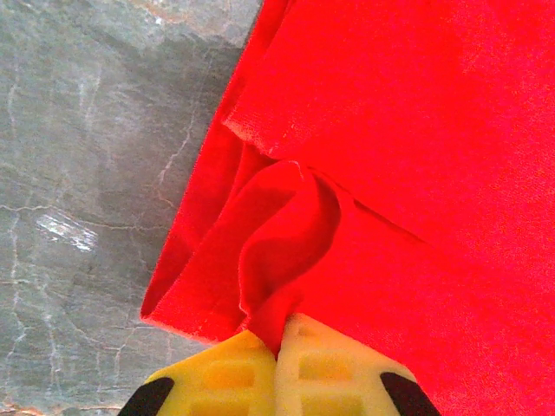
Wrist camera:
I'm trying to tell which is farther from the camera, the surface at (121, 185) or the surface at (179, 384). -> The surface at (121, 185).
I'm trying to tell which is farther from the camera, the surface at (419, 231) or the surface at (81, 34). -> The surface at (419, 231).
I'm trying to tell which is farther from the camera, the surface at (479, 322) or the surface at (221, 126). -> The surface at (479, 322).
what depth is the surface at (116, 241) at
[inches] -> That's 3.9 inches.
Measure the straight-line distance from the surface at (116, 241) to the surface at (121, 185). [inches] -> Estimated: 0.7 inches.
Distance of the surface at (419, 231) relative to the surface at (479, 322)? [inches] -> approx 2.0 inches
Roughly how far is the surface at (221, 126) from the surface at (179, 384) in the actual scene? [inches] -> ~2.5 inches
